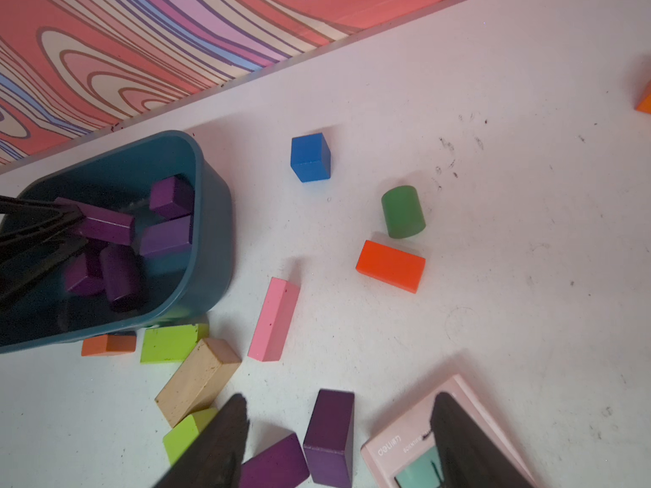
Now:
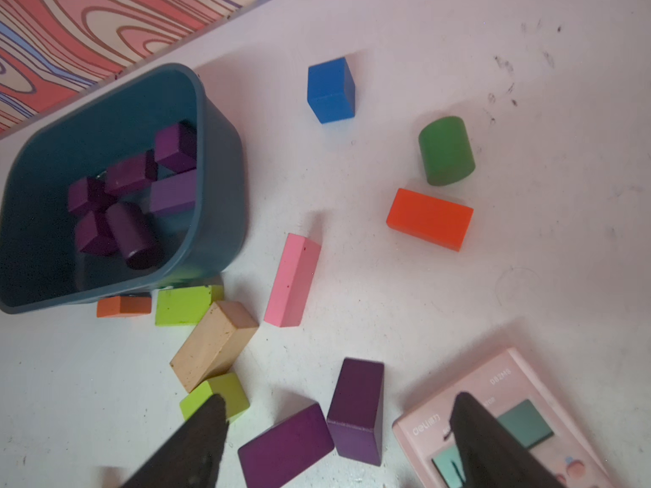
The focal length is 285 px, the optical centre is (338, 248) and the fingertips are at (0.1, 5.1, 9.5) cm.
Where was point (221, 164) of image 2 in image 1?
[214, 215]
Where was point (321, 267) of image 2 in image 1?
[300, 307]
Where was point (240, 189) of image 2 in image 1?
[229, 236]
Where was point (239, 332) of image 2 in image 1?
[224, 367]
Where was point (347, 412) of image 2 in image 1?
[321, 438]
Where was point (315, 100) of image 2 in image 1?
[297, 165]
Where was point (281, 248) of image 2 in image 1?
[264, 290]
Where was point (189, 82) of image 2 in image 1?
[189, 147]
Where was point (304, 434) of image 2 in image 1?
[282, 462]
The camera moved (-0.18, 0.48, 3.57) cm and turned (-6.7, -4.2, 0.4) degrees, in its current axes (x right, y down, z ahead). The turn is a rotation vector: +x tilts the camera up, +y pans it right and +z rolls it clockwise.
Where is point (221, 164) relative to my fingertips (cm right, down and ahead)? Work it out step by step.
Match in image 1: (214, 215)
Lens distortion: small, but non-square pixels can throw off triangulation
Depth ≈ 22.0 cm
Right of the camera ≈ -9.0 cm
Down from the camera ≈ -6.0 cm
From the fingertips = (right, down, depth) − fingertips = (-9.0, -6.0, 22.0) − (0.1, 5.1, 9.5) = (-9.1, -11.1, 12.5) cm
Is that point where the fingertips would close? no
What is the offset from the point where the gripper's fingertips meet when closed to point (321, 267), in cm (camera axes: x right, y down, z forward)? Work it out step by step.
Match in image 1: (300, 307)
Lens distortion: small
Corrected for the turn = (300, 307) rotated by (6.7, 4.2, -0.4) degrees = (322, 273)
Disparity in y = 273 − 267 = 6 px, too small to triangulate
Depth ≈ 22.3 cm
Right of the camera = (x − centre x) × depth / focal length = (321 − 338) × 22.3 / 285 = -1.3 cm
Down from the camera = (y − centre y) × depth / focal length = (267 − 248) × 22.3 / 285 = 1.5 cm
From the fingertips = (right, down, depth) − fingertips = (-1.3, 1.5, 22.3) − (0.1, 5.1, 9.5) = (-1.4, -3.6, 12.8) cm
Is that point where the fingertips would close? no
